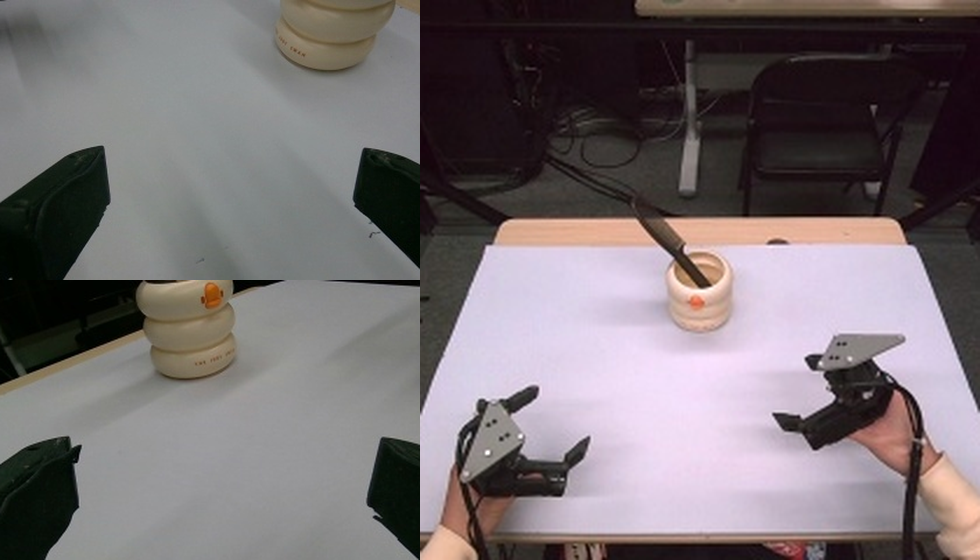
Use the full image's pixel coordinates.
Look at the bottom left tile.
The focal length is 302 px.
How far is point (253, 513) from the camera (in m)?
0.193
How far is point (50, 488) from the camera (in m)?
0.076
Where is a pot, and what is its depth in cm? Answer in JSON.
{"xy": [187, 333], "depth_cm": 30.4}
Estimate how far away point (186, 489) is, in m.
0.215
